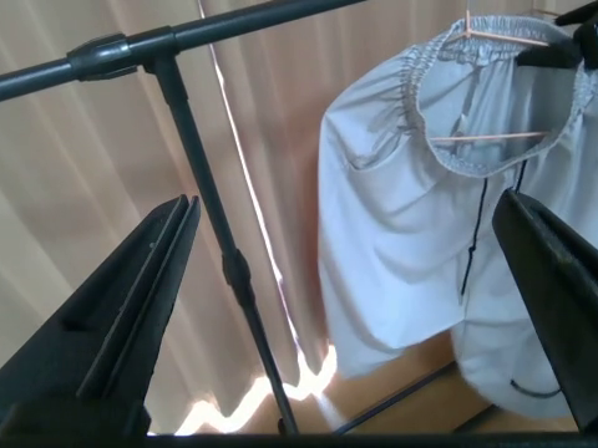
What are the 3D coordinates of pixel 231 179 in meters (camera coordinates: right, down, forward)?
(-0.128, -0.085, 0.776)

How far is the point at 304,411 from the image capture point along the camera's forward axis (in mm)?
1163

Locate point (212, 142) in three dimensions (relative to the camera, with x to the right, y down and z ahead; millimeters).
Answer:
(-153, -146, 723)

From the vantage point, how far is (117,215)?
2.388 feet

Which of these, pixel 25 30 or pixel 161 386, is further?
pixel 161 386

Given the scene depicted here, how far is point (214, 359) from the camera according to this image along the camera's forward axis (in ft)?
3.43

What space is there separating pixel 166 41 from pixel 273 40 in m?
0.37

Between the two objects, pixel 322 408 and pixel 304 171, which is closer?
pixel 304 171

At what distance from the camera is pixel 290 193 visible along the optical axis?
2.782 feet

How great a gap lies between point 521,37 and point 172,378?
42.05 inches

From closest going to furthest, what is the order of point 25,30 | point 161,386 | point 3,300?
point 25,30 → point 3,300 → point 161,386

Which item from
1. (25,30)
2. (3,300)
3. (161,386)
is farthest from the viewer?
(161,386)

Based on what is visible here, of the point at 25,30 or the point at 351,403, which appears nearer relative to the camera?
the point at 25,30

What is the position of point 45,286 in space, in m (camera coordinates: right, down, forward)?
(-0.463, 0.115, 0.749)

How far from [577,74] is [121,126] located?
2.091 ft

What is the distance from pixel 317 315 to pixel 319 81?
63.5cm

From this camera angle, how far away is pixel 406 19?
0.74m

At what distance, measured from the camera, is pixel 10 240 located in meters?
0.67

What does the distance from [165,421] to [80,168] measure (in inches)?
32.17

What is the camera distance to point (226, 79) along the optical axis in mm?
666

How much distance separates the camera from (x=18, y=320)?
2.516 ft

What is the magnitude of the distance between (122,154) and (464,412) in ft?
3.45

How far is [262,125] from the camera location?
0.74m
